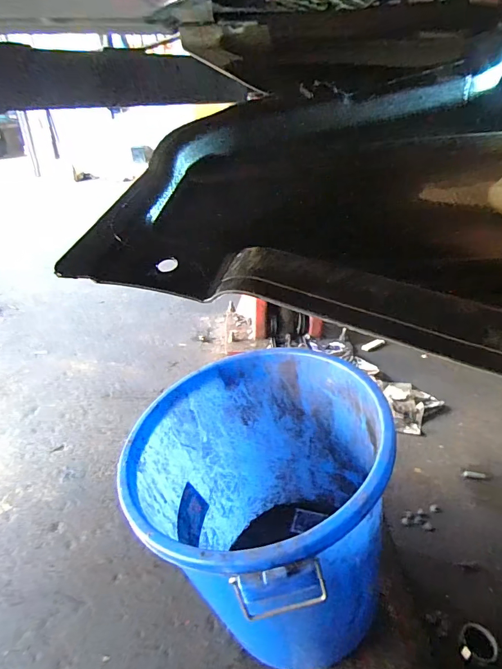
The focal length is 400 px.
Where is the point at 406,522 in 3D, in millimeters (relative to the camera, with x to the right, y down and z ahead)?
(382, 462, 970)

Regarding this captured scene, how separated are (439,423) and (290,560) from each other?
1037 millimetres

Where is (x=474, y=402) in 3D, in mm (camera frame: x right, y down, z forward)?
(782, 239, 1390)

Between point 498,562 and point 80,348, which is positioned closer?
point 498,562

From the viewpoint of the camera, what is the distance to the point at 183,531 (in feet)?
2.385

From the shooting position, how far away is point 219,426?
0.808 metres

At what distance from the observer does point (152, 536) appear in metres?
0.479

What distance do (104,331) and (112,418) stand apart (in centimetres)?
65.1

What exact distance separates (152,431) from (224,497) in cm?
29.3

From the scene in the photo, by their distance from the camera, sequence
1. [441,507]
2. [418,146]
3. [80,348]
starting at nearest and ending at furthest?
[418,146] < [441,507] < [80,348]

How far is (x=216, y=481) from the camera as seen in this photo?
33.19 inches

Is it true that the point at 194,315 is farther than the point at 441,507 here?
Yes

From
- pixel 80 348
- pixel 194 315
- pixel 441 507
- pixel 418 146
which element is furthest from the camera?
pixel 194 315

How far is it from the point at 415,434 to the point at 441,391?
0.261 m

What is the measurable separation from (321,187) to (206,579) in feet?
1.850

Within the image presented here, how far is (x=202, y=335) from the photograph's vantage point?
178.9 centimetres

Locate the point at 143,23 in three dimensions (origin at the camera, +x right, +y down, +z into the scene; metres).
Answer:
(-0.136, -0.393, 0.508)

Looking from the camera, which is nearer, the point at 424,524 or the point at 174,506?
the point at 174,506

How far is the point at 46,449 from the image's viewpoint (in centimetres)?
116.1

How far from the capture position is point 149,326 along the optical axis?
6.020 ft

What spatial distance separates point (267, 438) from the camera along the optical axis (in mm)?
866

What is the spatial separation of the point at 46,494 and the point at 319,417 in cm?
74.9

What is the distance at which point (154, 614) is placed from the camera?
0.780 metres
